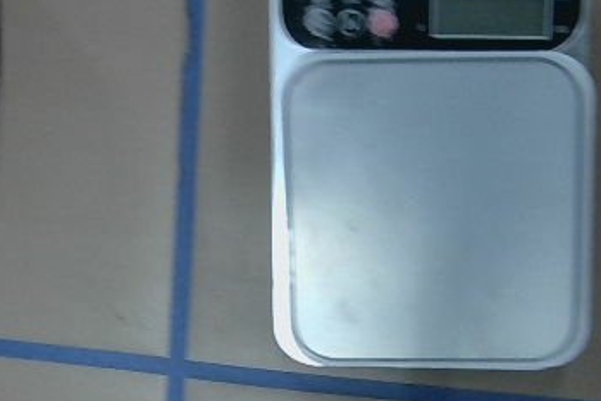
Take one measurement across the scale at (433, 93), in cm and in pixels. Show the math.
Physical span ≈ 14.7 cm
Edges: (272, 152), (593, 152)
Span in the image = 593 − 272 = 321 px
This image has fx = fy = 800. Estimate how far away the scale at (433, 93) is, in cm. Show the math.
Depth = focal length × physical span ÷ span in the image = 800 × 14.7 ÷ 321 = 36.6 cm
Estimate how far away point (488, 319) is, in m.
0.382
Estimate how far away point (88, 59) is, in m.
0.399
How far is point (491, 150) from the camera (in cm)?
36.8
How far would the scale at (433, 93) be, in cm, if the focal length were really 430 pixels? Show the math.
Depth = focal length × physical span ÷ span in the image = 430 × 14.7 ÷ 321 = 19.7 cm
